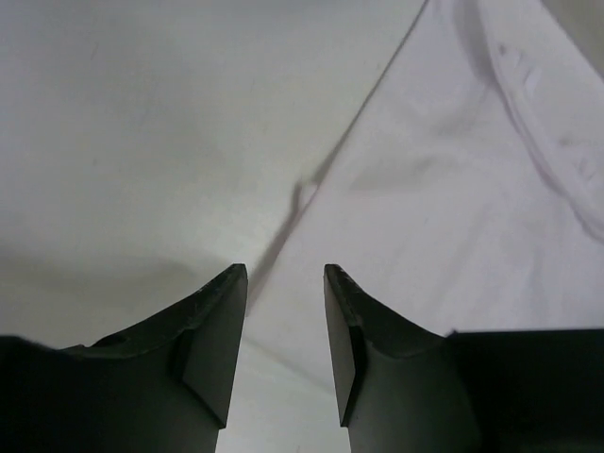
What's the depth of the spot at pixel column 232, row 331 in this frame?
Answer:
It's roughly 12.0 centimeters from the lens.
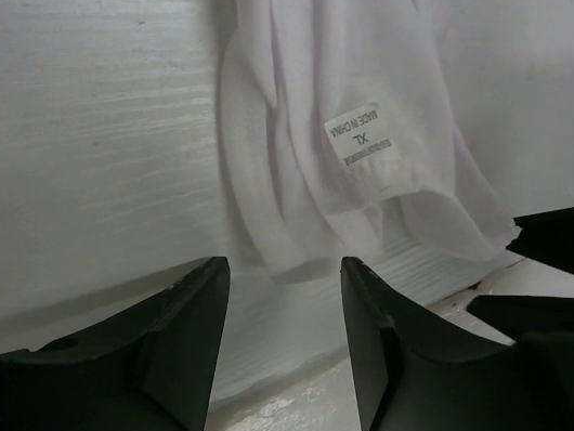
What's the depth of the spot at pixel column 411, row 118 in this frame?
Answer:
It's roughly 15.6 centimeters from the lens.
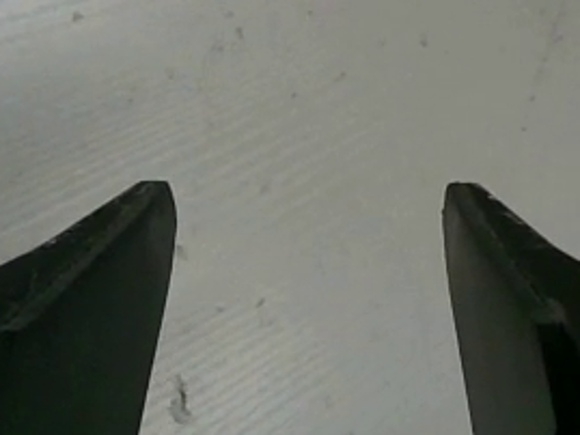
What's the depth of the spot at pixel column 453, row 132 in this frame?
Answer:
It's roughly 26.6 centimeters from the lens.
